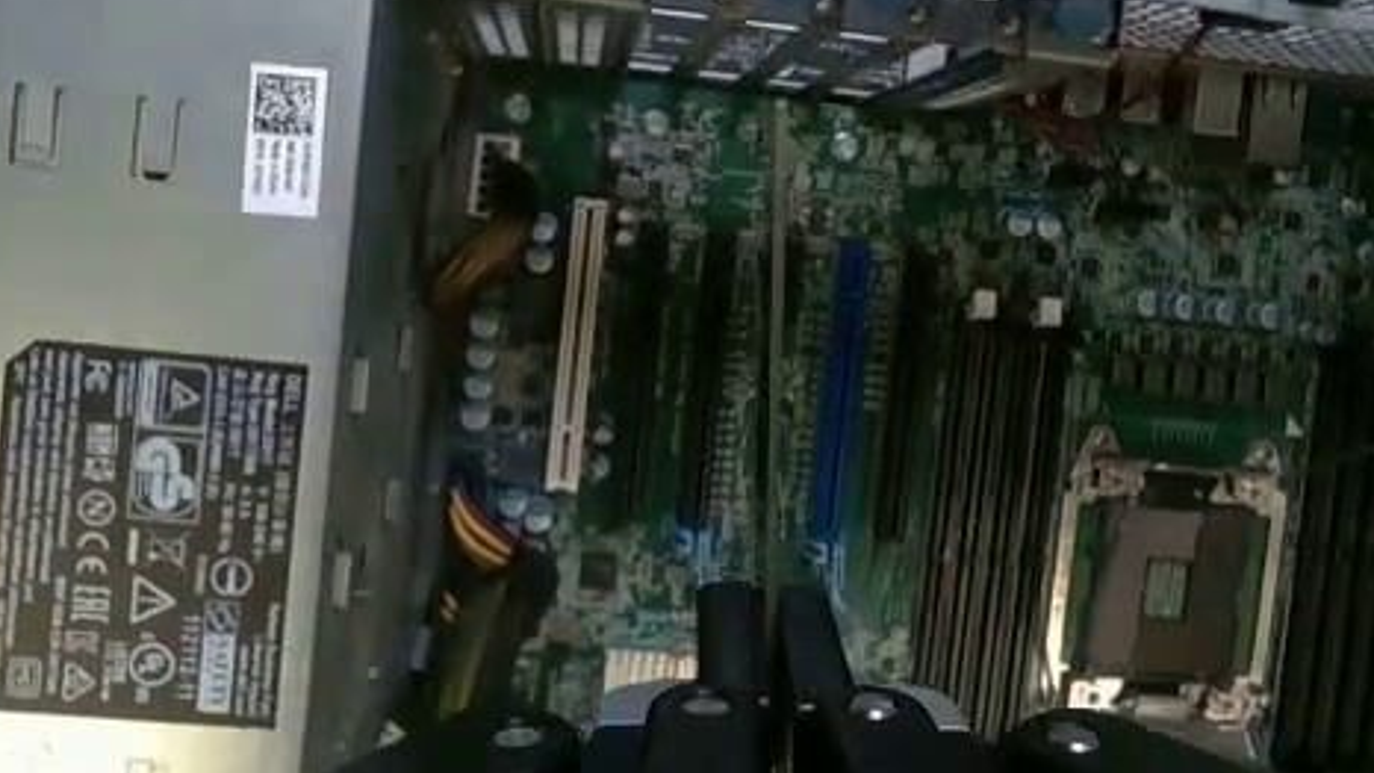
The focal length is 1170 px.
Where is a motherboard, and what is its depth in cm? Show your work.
Position in the image: (974, 370)
Edges: (450, 387), (1313, 425)
Size in the image = sqrt((1313 - 450)**2 + (425 - 387)**2) = 864 px
Physical size ~ 27.6 cm
Depth = focal length * physical size / size in the image = 1170 * 27.6 / 864 = 37.4 cm
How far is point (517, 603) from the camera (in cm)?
28.3
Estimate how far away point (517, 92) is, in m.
0.347
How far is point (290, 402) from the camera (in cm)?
20.1
